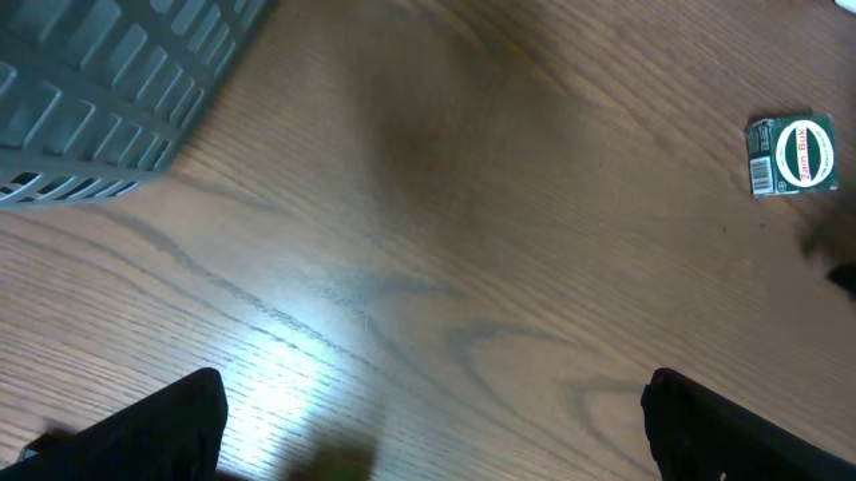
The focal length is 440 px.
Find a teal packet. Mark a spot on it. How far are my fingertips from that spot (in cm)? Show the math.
Where the fingertips would meet: at (427, 394), depth ≈ 9.5 cm
Teal packet: at (789, 142), depth ≈ 35.6 cm
Ahead = object depth - fingertip depth = 35.6 - 9.5 = 26.1 cm
Right of the fingertips ≈ 29.8 cm
Down from the fingertips ≈ -11.6 cm
Total distance = √(ahead² + right² + down²) = √(26.1² + 29.8² + (-11.6)²) = 41.3 cm
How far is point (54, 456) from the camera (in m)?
0.061
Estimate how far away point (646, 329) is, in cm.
36.7
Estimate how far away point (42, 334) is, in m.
0.299
